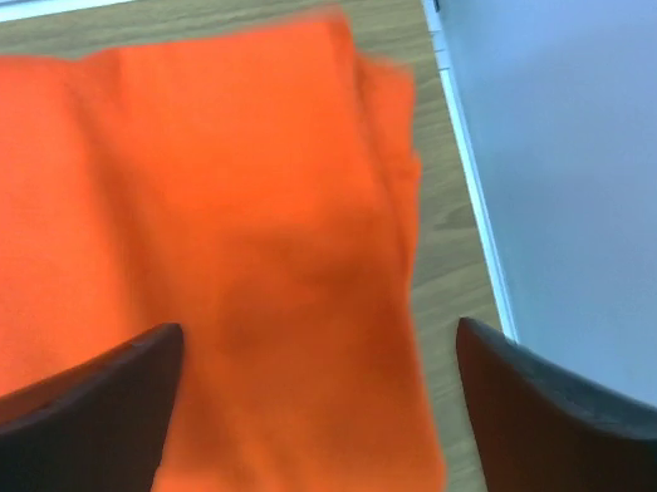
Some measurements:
In this picture, how far from the camera is pixel (446,197)? (in mm)
247 mm
In this picture, how far from the camera is pixel (535,123)? (in mm)
233 mm
In this picture, how far from the camera is pixel (79,329)? (in mm)
203 mm
In this picture, how far from the camera is pixel (440,294)? (in mm)
245 mm
In this picture, how far from the camera is pixel (209,207)? (in mm)
217 mm
In this picture, how far from the camera is pixel (96,379)? (in mm)
96 mm
How much distance separates the camera from pixel (271,211)? (in mm)
224 mm
